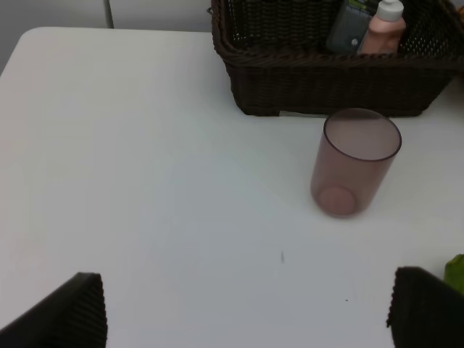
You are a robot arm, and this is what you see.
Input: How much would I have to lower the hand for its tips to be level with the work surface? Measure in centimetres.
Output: The fingertips are 24.8 cm off the work surface.
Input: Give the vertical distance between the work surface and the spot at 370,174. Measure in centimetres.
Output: Relative to the work surface, the height of the spot at 370,174 is 7.2 cm.
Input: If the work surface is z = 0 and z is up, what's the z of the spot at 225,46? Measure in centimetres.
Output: Measured up from the work surface, the spot at 225,46 is at 9.5 cm.
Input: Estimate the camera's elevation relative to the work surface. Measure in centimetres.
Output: The lens's height over the work surface is 36.1 cm.
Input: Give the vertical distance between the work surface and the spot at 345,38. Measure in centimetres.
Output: Relative to the work surface, the height of the spot at 345,38 is 5.2 cm.
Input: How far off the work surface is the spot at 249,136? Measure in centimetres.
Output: Relative to the work surface, the height of the spot at 249,136 is 0.0 cm.
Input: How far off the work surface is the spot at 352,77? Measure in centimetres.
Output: Relative to the work surface, the height of the spot at 352,77 is 7.4 cm.
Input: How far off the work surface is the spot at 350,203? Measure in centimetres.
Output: Relative to the work surface, the height of the spot at 350,203 is 2.8 cm.
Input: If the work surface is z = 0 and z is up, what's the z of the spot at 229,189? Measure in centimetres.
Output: Relative to the work surface, the height of the spot at 229,189 is 0.0 cm.
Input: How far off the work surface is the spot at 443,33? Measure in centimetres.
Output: Measured up from the work surface, the spot at 443,33 is at 7.8 cm.
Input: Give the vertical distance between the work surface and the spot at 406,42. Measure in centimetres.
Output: Relative to the work surface, the height of the spot at 406,42 is 3.0 cm.
